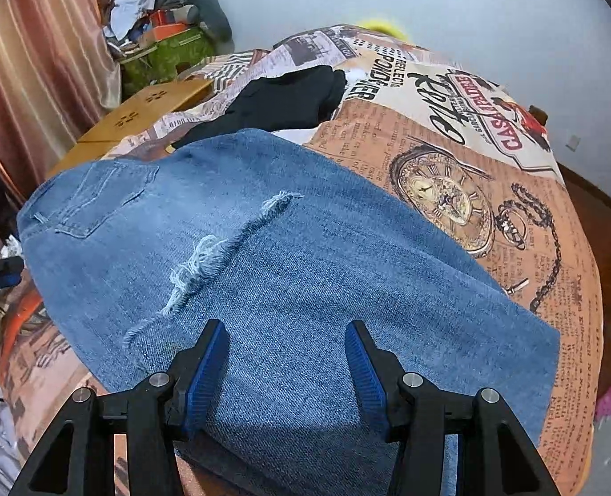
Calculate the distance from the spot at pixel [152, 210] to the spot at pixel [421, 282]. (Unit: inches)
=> 7.8 in.
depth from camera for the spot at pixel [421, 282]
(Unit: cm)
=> 14.3 cm.
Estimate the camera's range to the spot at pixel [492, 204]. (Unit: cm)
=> 25.9 cm.
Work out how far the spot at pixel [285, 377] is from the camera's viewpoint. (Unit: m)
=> 0.112 m.
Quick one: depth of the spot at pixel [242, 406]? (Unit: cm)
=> 10.1 cm.
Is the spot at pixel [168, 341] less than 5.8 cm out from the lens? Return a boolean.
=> False
